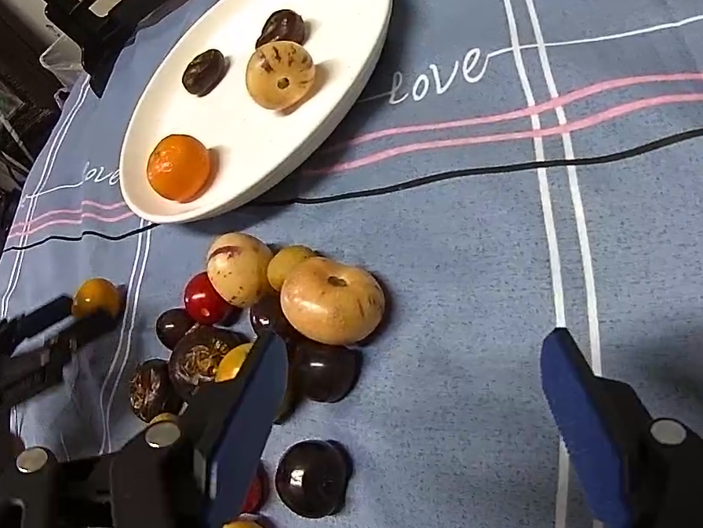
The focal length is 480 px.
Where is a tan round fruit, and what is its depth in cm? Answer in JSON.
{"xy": [333, 302], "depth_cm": 19.9}
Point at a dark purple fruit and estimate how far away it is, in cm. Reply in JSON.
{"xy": [311, 476], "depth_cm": 17.6}
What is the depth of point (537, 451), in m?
0.162
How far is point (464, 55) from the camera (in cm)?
26.5
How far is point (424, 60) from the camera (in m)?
0.280
